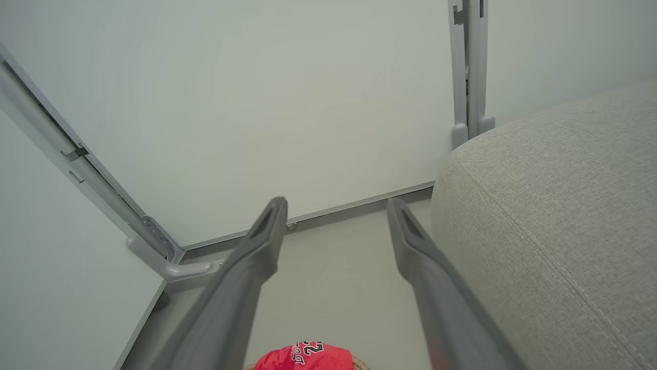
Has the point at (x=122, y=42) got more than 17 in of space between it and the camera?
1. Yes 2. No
1

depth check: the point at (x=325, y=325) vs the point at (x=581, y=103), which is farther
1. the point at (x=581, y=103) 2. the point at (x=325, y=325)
2

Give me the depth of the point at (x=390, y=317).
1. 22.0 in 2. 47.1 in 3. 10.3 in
1

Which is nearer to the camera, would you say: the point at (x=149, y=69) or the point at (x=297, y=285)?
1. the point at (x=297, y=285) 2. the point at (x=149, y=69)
2

